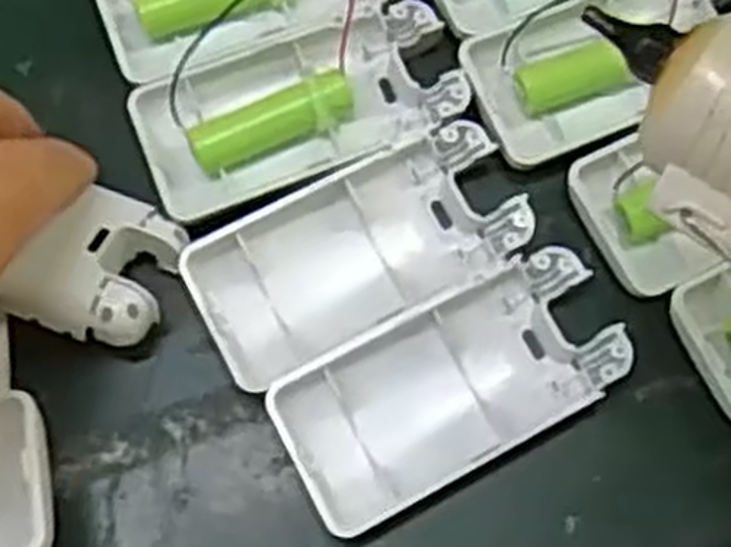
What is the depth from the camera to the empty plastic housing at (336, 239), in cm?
32.6
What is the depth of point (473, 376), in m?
0.310
